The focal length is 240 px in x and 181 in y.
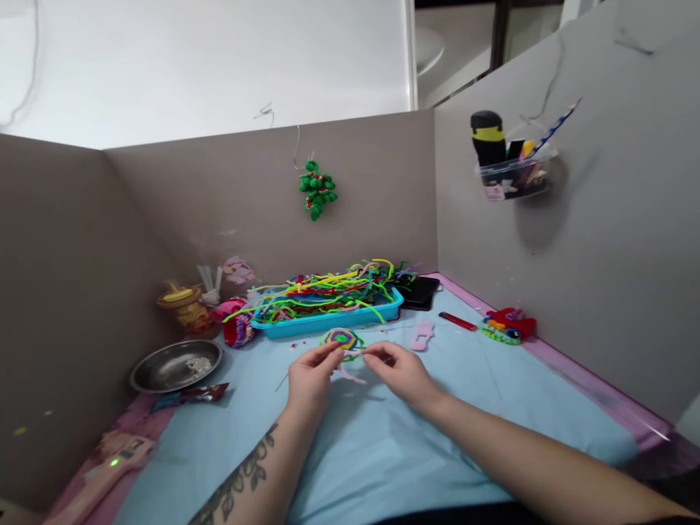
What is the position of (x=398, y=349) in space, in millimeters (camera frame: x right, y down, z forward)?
(73, 173, 367)

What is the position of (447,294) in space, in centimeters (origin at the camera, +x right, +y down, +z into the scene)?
(27.1, 12.1, 68.6)

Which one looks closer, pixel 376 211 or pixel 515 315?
pixel 515 315

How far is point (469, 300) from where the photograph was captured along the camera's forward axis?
64.7 cm

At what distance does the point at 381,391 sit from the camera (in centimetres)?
40.8

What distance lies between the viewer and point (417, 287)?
0.730m

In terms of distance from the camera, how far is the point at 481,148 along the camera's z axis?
33.6 centimetres

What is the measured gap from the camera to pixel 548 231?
39.4cm

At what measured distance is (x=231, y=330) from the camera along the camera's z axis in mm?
606

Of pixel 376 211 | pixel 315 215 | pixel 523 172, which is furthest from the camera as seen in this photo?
pixel 376 211

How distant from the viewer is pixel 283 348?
0.547 meters

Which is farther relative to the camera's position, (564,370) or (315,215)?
(315,215)

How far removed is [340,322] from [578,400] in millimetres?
418

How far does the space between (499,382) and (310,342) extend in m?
0.368

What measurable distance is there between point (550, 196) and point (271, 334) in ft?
2.100

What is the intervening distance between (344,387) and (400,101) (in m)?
2.346

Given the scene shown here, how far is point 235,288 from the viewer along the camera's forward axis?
731 millimetres

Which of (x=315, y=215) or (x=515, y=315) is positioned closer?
(x=515, y=315)

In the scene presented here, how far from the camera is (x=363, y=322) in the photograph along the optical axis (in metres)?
0.578

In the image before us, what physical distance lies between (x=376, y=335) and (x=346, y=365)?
107mm

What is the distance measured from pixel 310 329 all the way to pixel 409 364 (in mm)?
288

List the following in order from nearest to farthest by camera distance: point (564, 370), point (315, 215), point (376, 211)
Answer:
point (564, 370), point (315, 215), point (376, 211)

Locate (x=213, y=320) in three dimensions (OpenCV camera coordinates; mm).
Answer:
(-345, 196, 617)
